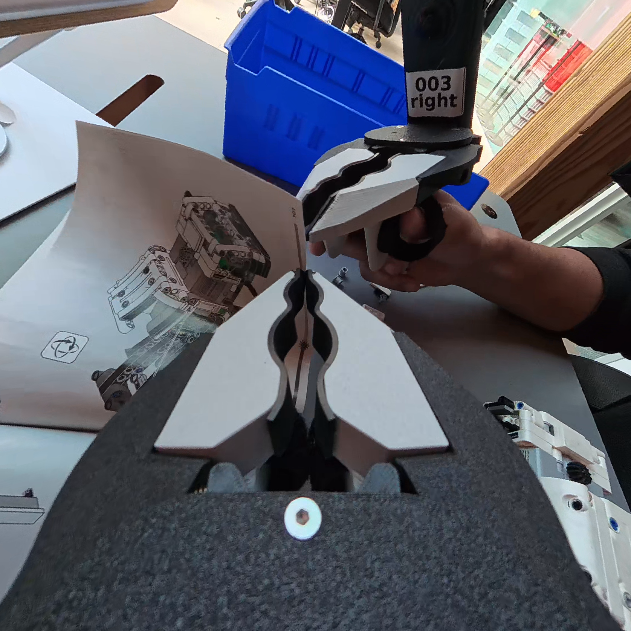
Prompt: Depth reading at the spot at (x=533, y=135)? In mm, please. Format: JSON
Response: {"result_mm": 700}

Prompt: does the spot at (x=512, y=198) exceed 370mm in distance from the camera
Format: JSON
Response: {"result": true}

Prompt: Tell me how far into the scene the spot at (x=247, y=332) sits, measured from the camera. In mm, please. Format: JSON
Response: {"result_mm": 97}

